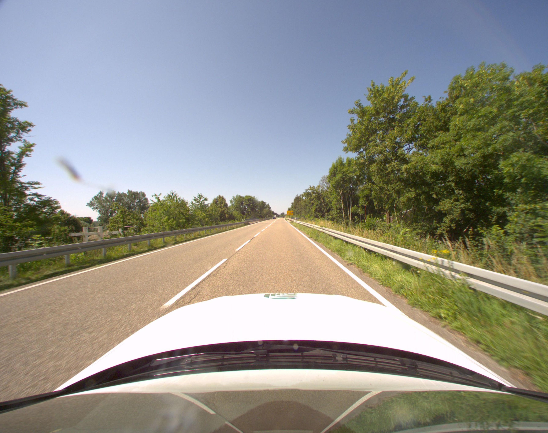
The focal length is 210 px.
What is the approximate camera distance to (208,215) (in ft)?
110

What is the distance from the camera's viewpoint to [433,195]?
12636 millimetres

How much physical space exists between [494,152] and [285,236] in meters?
11.9

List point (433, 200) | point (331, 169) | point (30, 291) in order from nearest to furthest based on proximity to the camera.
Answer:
point (30, 291) < point (433, 200) < point (331, 169)

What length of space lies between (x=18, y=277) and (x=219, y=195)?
64.3 meters

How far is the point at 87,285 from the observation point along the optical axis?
480 centimetres

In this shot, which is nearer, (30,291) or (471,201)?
(30,291)

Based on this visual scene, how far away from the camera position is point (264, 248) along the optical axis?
9769mm

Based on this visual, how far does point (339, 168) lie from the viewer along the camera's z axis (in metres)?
22.8

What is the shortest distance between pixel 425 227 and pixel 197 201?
28.3m

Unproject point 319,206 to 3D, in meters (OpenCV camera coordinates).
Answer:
(7.36, -1.58, 35.97)

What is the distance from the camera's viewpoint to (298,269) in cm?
578

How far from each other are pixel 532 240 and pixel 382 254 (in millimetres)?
2957

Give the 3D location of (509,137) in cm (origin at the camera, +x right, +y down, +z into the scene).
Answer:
(674, -223, 596)

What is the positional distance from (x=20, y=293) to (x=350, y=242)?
9.56m

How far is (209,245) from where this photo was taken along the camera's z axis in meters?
11.1

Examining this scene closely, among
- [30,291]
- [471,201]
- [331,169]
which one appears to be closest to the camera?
[30,291]

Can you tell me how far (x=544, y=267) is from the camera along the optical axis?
13.8 feet

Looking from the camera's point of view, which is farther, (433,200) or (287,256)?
(433,200)

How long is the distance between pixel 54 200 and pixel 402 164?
23427 mm

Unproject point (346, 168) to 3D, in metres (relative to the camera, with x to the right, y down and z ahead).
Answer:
(7.37, -4.97, 21.91)

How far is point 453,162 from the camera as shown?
982 cm

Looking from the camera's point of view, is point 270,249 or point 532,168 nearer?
point 532,168
